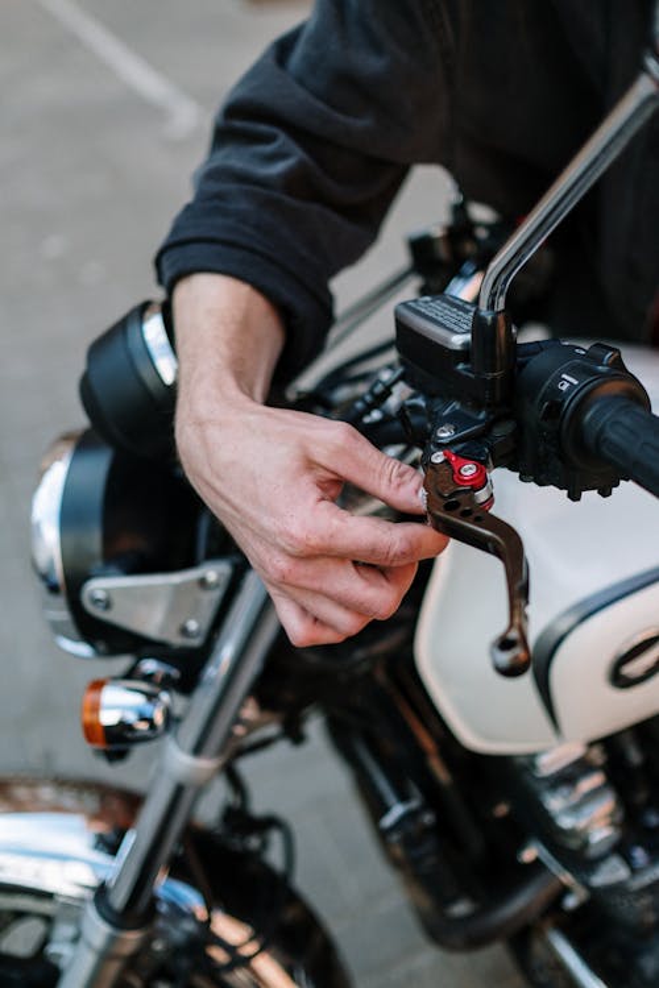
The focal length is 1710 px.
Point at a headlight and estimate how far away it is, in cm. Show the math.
Position in the image: (121, 551)
Opposite edges: (61, 438), (169, 646)
Apparent size = √((169 − 61)² + (646 − 438)²) = 234 px
Physical size ≈ 17.3 cm
Depth = focal length × physical size ÷ apparent size = 1710 × 17.3 ÷ 234 = 126.4 cm
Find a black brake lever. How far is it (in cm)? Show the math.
Position in the image: (485, 534)
Opposite edges: (446, 449), (527, 668)
Apparent size = √((527 − 446)² + (668 − 449)²) = 233 px
Physical size ≈ 12.8 cm
Depth = focal length × physical size ÷ apparent size = 1710 × 12.8 ÷ 233 = 93.9 cm
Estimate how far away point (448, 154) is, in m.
1.405
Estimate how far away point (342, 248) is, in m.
1.337
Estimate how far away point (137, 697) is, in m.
1.228
